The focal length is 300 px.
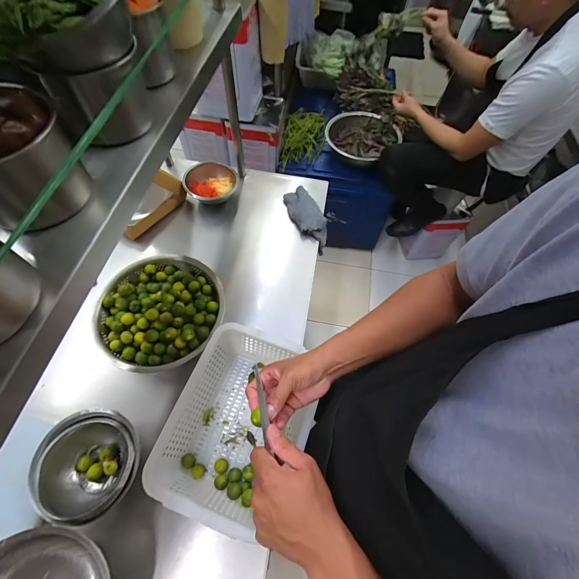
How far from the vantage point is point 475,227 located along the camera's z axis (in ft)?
5.099

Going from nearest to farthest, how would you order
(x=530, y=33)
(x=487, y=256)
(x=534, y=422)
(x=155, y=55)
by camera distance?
(x=534, y=422) → (x=487, y=256) → (x=155, y=55) → (x=530, y=33)

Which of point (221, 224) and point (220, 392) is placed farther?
point (221, 224)

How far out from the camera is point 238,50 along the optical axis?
1066 mm

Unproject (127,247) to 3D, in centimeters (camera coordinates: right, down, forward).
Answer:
(-43.3, -11.2, 79.3)

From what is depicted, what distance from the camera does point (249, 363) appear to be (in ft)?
2.174

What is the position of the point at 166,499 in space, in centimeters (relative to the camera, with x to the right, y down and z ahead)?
(-19.7, 33.7, 47.6)

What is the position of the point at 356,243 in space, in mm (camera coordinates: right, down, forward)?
(411, -281, 1813)

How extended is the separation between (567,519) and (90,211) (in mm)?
511

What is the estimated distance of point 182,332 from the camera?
60.8cm

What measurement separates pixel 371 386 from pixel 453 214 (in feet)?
5.172

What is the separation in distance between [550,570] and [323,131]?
1.673 meters

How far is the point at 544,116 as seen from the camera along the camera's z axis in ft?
3.094

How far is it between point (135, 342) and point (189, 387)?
0.519ft

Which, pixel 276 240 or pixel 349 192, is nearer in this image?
pixel 276 240

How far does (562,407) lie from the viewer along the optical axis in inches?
7.57

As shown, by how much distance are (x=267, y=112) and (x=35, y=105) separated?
1.292 meters

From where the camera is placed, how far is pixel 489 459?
22.9cm

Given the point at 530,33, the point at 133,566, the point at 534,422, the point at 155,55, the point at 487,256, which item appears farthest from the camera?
the point at 530,33

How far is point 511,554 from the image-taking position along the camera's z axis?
0.684 ft

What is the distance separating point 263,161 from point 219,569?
4.775ft

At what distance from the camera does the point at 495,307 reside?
283mm

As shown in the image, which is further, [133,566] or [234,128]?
[234,128]
